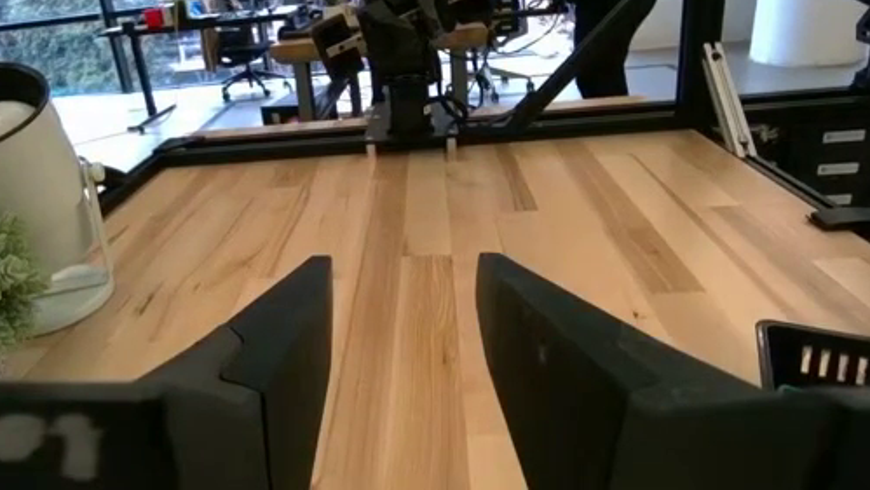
The black basket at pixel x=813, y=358 sits 27.3cm from the gripper's fingertips.
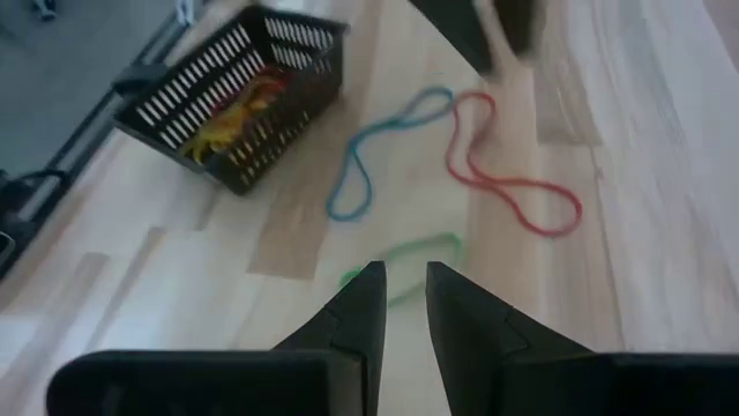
The black basket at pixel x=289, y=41 sits 27.3cm from the gripper's fingertips.
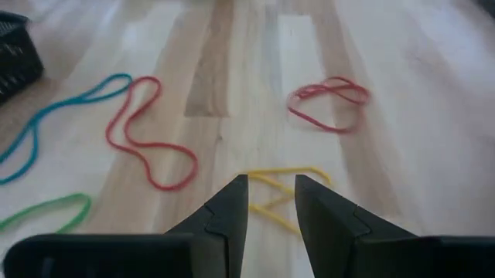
The black basket at pixel x=21, y=66 sits 25.8cm from the gripper's fingertips.
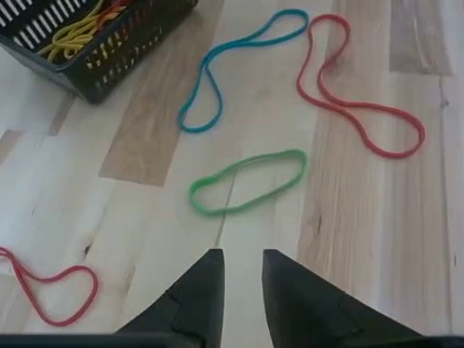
The black basket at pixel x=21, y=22 sits 27.5cm from the gripper's fingertips.
